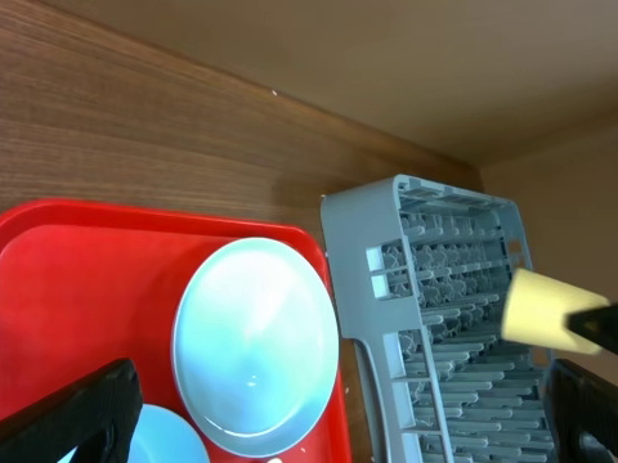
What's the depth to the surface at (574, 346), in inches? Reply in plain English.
Roughly 14.3 inches from the viewpoint.
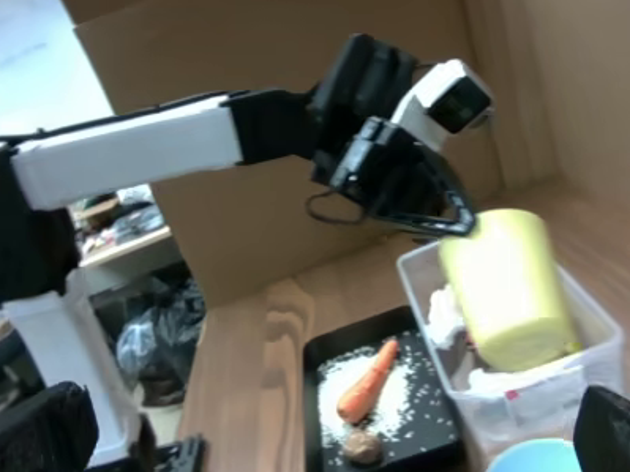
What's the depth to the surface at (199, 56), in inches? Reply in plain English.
Roughly 36.1 inches from the viewpoint.
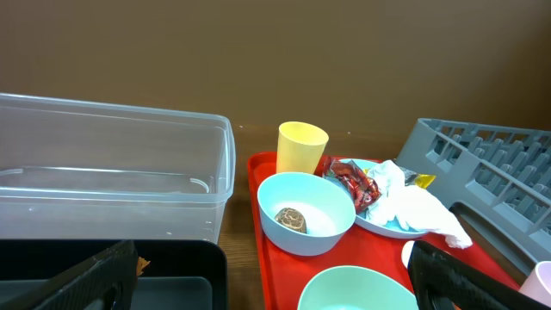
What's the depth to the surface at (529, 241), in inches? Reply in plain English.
Roughly 13.7 inches from the viewpoint.
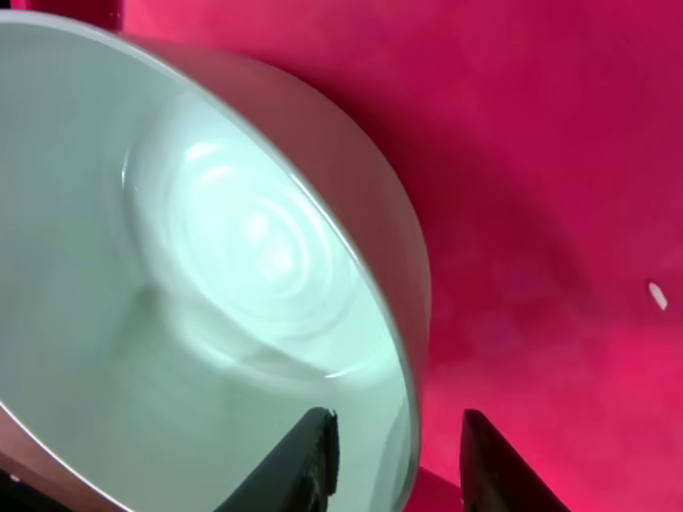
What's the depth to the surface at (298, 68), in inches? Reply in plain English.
Roughly 4.2 inches from the viewpoint.
